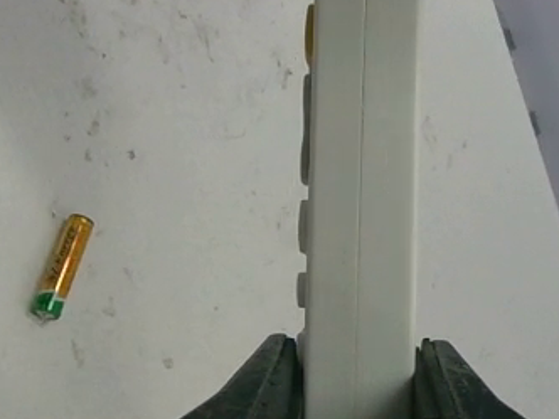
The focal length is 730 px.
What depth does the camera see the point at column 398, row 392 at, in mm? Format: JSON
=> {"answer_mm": 118}
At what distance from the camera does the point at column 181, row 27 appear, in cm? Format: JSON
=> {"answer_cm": 38.0}
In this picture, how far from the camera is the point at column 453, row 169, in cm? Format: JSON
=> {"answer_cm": 57.2}
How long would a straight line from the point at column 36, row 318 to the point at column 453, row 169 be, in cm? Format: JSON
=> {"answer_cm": 37.2}
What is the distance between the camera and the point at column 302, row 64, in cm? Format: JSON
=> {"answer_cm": 44.7}
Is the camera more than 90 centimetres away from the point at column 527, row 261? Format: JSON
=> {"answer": false}
